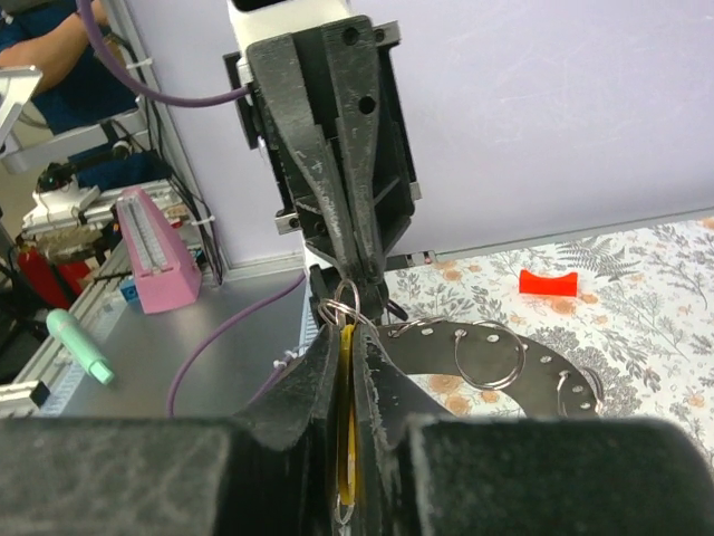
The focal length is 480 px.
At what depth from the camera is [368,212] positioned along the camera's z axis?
0.623 ft

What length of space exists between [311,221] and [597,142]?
716mm

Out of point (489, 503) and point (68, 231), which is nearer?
point (489, 503)

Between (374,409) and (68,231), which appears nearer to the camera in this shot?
(374,409)

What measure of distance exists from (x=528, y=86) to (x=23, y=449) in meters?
0.83

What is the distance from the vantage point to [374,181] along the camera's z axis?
0.775 ft

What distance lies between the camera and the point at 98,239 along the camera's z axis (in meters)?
1.33

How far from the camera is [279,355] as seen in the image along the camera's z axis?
2.196 ft

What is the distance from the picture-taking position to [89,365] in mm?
688

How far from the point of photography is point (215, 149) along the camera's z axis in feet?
2.58

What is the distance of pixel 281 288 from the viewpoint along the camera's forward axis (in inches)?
32.02

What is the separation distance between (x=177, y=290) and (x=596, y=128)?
29.17 inches

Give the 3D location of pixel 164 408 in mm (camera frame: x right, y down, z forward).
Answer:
(-252, 183, 622)

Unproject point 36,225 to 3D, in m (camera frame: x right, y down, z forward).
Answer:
(-0.845, -0.113, 1.247)

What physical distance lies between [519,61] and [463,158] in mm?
164

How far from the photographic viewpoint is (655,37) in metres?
0.71

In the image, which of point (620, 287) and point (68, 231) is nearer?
point (620, 287)

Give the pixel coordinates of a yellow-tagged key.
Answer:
(346,446)
